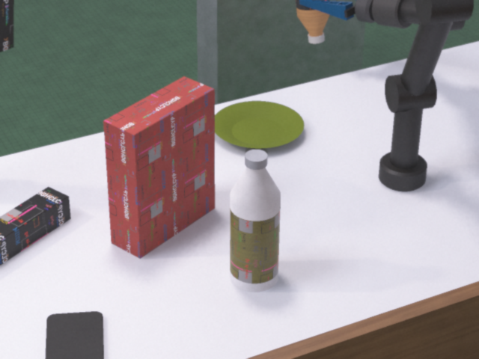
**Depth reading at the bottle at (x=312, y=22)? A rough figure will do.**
2.2 m

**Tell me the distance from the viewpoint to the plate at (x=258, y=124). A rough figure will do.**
2.0 m

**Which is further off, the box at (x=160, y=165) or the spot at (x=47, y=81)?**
the spot at (x=47, y=81)

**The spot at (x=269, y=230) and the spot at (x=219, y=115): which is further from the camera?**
the spot at (x=219, y=115)

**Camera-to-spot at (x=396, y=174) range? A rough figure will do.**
1.9 m

